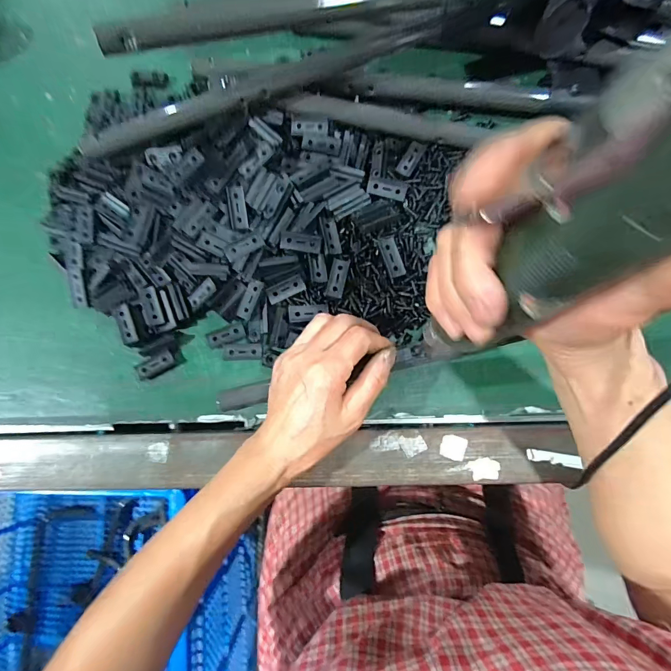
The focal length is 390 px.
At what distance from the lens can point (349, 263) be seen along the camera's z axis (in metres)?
0.347

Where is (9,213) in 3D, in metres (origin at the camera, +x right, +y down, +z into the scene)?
(-0.321, -0.119, 0.375)

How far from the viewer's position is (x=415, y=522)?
1.373 feet

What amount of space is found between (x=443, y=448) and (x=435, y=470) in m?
0.019

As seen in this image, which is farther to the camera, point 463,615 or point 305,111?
point 305,111

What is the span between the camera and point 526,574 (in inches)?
15.53

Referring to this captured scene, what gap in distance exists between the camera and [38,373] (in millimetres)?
339

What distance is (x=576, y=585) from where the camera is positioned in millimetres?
443

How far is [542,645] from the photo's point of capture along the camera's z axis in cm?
22.4

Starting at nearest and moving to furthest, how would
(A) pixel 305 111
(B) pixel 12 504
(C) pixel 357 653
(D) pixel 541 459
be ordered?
(C) pixel 357 653 < (D) pixel 541 459 < (A) pixel 305 111 < (B) pixel 12 504

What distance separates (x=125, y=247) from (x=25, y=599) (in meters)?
1.204

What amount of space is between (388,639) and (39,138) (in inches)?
21.36

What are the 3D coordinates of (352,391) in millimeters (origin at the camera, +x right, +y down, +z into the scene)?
(11, 41, 282)

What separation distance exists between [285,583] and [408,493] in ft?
0.581

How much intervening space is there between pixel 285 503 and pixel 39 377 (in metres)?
0.314

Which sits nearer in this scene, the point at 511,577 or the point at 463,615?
the point at 463,615

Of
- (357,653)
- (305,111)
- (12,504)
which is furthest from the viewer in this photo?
(12,504)

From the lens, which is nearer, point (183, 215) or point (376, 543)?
point (183, 215)

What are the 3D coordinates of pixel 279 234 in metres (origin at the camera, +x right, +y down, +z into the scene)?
(-0.049, -0.085, 0.342)

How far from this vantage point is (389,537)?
1.304 feet

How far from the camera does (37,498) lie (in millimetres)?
986

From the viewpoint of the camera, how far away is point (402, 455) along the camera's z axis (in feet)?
1.056

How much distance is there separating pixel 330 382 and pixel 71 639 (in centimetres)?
25.0
